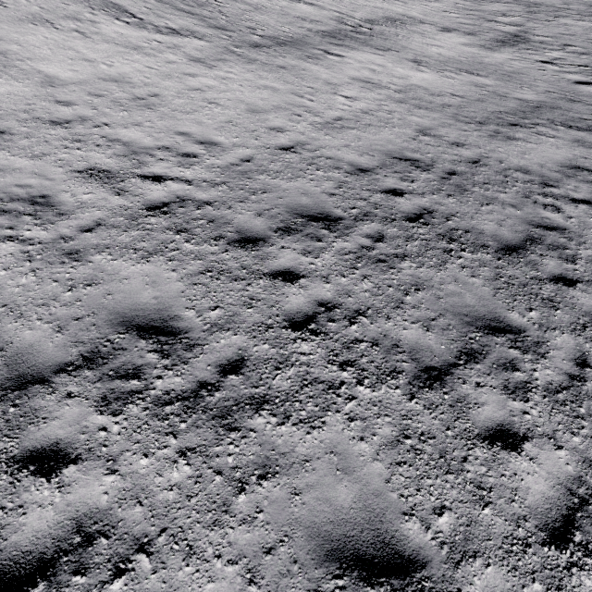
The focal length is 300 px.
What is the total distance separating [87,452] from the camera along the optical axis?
351cm

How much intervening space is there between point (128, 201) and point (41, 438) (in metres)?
4.70

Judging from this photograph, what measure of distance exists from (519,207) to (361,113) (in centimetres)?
604

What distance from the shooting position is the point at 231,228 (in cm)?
618

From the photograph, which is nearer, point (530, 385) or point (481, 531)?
point (481, 531)

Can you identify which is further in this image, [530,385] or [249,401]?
[530,385]

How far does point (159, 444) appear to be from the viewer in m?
3.64

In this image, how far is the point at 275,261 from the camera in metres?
5.72

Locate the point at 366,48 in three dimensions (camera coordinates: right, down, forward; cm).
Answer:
(346, -1211, 1448)

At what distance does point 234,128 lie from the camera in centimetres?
866

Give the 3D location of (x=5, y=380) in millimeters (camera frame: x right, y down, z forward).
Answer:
(-3839, 1117, 3906)

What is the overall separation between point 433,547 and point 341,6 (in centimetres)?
2568

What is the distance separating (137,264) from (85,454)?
10.1ft

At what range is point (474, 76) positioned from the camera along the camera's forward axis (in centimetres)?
1412

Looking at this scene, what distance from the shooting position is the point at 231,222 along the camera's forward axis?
20.6ft

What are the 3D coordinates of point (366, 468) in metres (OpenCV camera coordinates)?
(0.89, 2.17, 3.72)

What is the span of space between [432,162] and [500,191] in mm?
2028

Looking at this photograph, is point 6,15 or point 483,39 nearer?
point 6,15

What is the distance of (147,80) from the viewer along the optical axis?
31.2 ft

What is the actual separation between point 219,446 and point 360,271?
3.85 metres

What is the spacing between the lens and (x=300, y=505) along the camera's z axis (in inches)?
134

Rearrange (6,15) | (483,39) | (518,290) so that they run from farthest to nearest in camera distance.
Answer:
1. (483,39)
2. (6,15)
3. (518,290)

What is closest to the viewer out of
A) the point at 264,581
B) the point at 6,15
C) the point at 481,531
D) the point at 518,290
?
the point at 264,581
